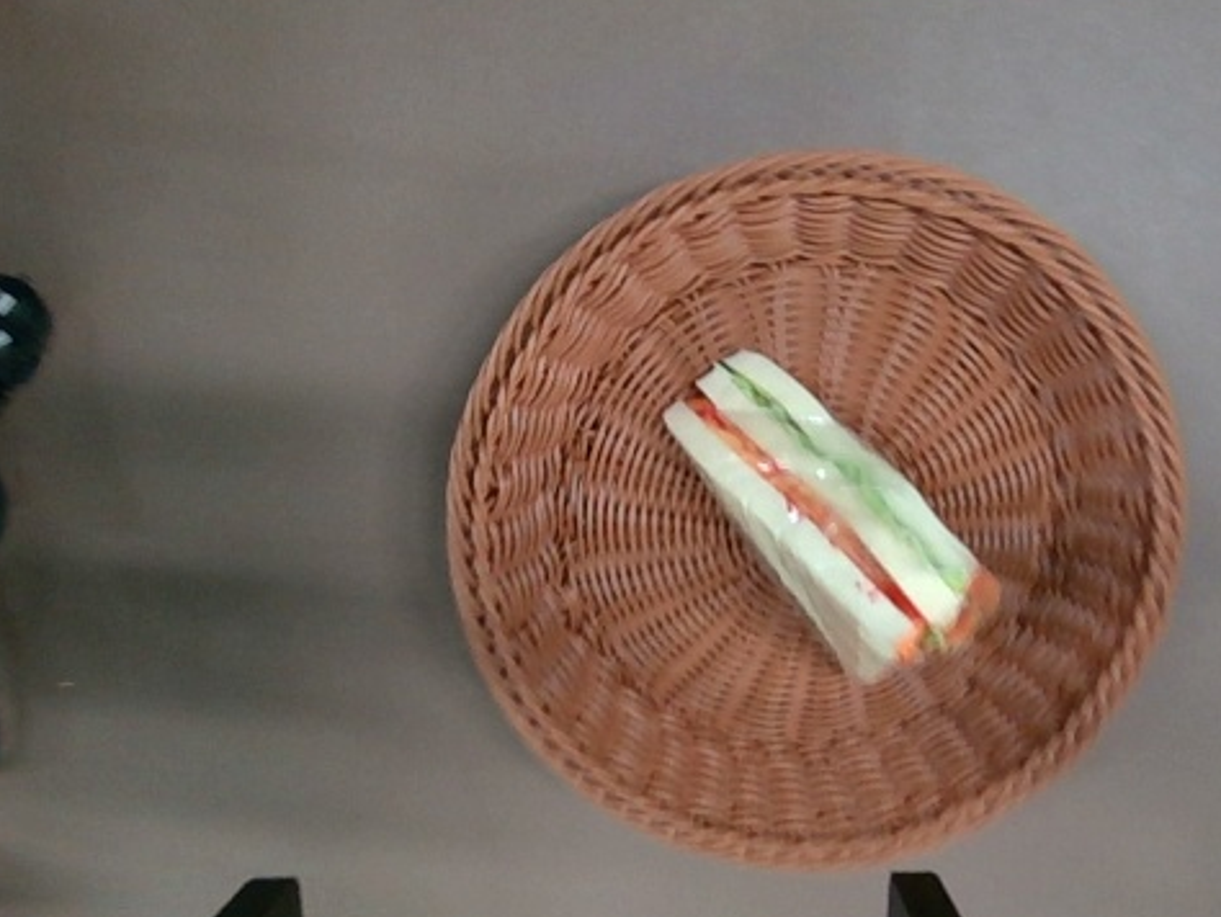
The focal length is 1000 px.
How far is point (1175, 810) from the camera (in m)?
0.502
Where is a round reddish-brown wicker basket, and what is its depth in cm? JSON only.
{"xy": [949, 323], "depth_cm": 41.4}
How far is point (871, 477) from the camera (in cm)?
35.7
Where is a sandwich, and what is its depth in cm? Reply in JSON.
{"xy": [889, 588], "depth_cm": 33.1}
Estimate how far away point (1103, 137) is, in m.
0.406
